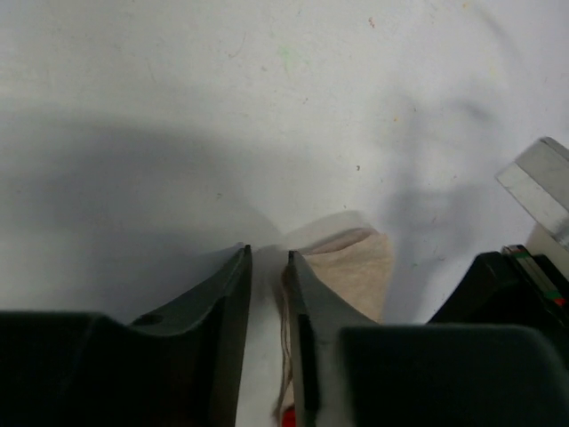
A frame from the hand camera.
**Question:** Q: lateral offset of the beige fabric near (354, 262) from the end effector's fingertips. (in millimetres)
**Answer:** Best guess: 46 millimetres right.

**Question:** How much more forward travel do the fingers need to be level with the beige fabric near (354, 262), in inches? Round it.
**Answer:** Estimated 1 inch.

